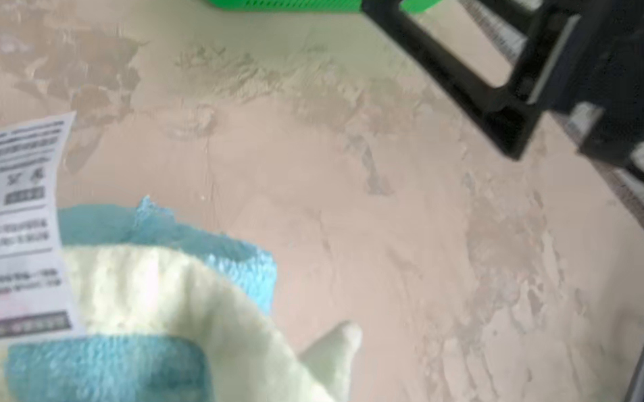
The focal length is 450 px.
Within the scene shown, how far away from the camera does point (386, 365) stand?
0.352m

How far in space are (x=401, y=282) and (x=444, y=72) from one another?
0.758 feet

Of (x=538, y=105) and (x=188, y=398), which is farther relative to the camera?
(x=538, y=105)

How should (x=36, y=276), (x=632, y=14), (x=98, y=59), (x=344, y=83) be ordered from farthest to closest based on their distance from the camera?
(x=344, y=83) → (x=98, y=59) → (x=632, y=14) → (x=36, y=276)

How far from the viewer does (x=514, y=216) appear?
0.501 metres

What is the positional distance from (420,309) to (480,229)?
116mm

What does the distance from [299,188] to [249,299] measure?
27.4cm

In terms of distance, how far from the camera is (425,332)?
0.384 m

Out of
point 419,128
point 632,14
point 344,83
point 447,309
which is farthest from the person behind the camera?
point 419,128

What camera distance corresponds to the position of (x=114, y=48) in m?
0.308

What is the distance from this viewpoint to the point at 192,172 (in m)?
0.313

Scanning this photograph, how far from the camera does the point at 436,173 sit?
0.461 meters

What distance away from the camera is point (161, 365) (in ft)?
0.278

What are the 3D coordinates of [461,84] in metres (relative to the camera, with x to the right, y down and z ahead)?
(0.049, -0.041, 0.177)

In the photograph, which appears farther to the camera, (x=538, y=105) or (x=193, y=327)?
(x=538, y=105)

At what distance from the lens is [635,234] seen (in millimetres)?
607

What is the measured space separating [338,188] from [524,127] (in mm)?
227

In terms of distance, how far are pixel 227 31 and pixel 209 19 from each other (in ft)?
0.061

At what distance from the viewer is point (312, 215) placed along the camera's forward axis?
361 millimetres

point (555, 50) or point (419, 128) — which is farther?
point (419, 128)

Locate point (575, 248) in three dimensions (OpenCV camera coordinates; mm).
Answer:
(242, 38, 532)

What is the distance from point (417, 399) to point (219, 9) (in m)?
0.323

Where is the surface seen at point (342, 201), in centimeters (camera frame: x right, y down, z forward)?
(1.3, -0.2, 38.3)
